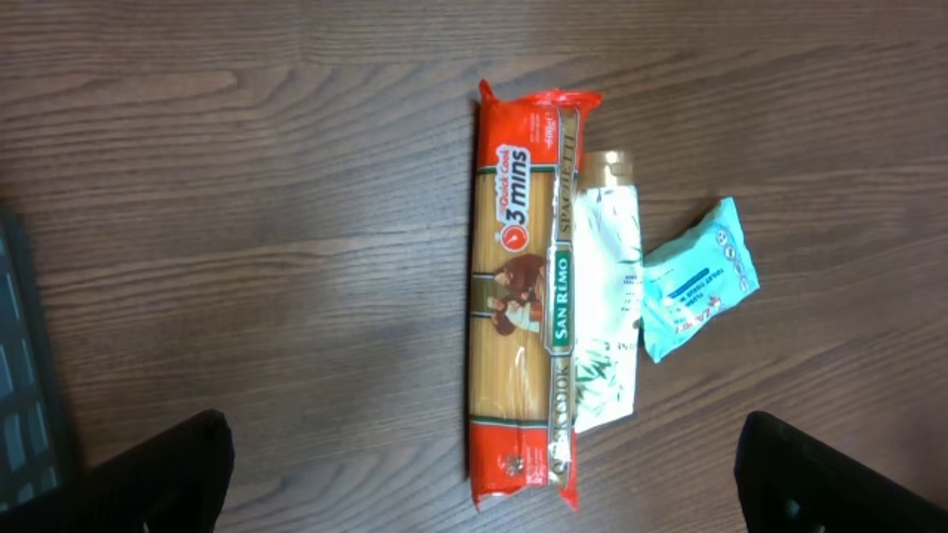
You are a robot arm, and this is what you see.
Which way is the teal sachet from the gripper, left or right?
Right

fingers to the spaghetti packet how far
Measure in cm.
24.5 cm

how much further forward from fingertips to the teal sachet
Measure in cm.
27.3 cm

